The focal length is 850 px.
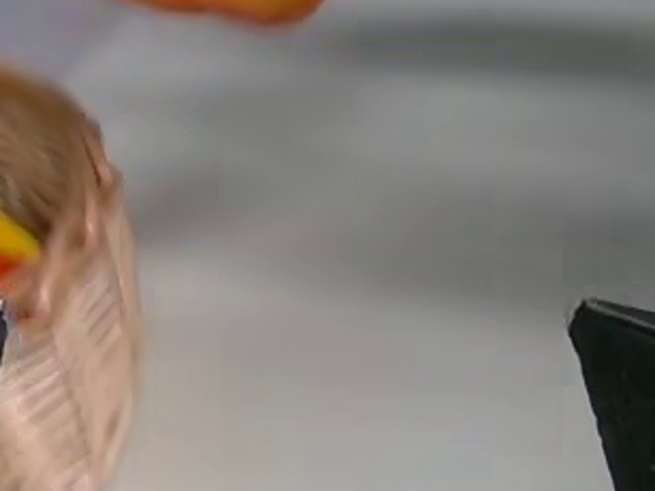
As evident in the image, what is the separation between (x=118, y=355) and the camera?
0.274 meters

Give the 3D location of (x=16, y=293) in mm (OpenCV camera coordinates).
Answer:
(-84, 13, 221)

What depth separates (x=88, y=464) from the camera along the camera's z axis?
0.265 metres

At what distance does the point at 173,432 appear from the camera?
0.301 m

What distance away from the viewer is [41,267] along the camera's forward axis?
0.749 feet

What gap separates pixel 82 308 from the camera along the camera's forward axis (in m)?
0.236

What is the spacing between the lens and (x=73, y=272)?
0.233m

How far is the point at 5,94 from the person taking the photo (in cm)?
30.8

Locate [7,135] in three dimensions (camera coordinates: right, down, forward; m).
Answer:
(-0.124, -0.043, 0.317)

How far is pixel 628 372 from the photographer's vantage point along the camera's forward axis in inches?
3.72

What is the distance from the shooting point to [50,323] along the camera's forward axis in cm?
22.1
